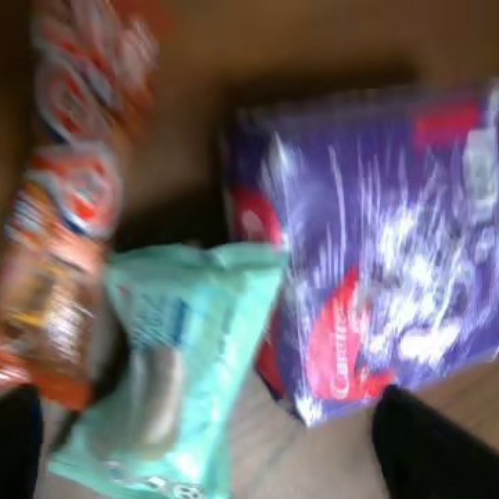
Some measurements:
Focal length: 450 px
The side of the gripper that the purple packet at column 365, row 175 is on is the right.
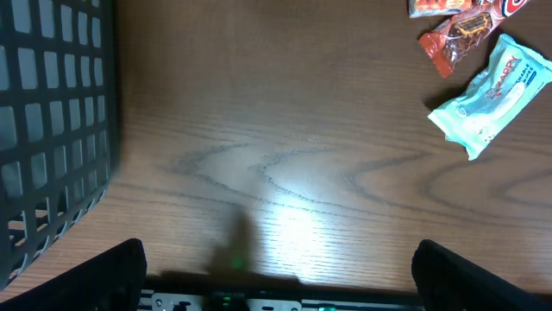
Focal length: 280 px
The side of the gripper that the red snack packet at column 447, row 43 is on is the right.
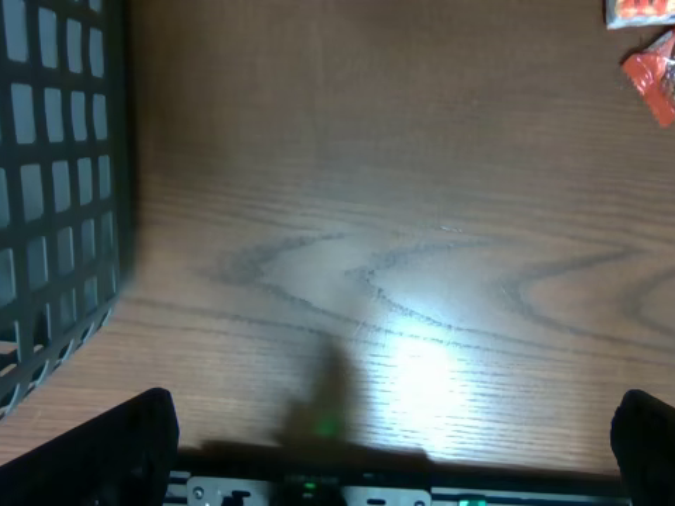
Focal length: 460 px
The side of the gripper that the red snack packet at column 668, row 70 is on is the right.
